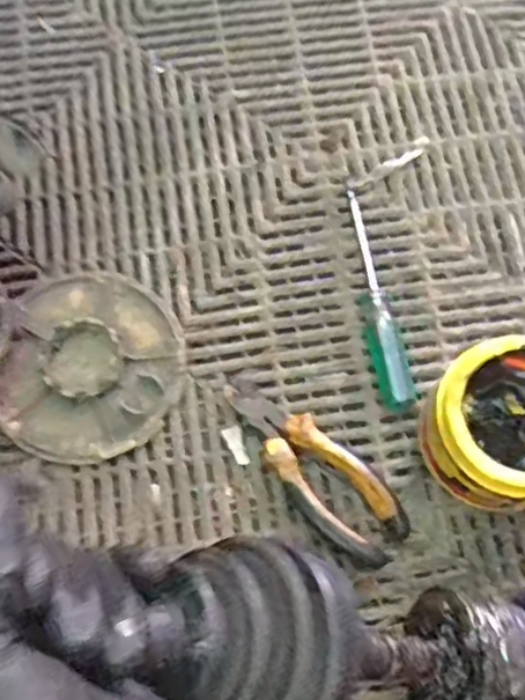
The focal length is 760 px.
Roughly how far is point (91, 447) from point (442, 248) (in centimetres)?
29.8

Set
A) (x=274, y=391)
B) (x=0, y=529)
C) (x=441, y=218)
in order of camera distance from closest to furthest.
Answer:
1. (x=0, y=529)
2. (x=274, y=391)
3. (x=441, y=218)

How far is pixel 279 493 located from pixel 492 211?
0.273 metres

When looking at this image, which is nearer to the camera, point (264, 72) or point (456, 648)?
point (456, 648)

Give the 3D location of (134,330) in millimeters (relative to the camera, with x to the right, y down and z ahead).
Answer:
(-92, -14, 551)

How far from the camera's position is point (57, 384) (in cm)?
53.5

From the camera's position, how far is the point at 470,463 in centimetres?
46.6

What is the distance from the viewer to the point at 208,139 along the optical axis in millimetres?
608

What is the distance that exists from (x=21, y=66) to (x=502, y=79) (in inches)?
15.22

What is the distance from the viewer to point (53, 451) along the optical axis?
1.706 ft

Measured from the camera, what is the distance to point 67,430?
0.525m

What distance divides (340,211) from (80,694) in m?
0.430

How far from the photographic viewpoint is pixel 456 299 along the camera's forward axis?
56.9 cm

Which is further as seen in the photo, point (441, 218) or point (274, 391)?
point (441, 218)

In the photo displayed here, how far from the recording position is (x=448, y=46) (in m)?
0.643

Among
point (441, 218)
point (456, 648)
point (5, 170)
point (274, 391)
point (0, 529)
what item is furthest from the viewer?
point (441, 218)

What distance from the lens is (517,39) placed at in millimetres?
650

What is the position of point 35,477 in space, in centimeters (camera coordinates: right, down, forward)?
(-15.2, 8.5, 50.6)

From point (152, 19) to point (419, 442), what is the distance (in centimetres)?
40.7

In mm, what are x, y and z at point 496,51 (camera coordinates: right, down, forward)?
(192, -244, 645)

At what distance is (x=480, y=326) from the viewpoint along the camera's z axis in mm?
565

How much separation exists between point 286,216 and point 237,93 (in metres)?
0.114
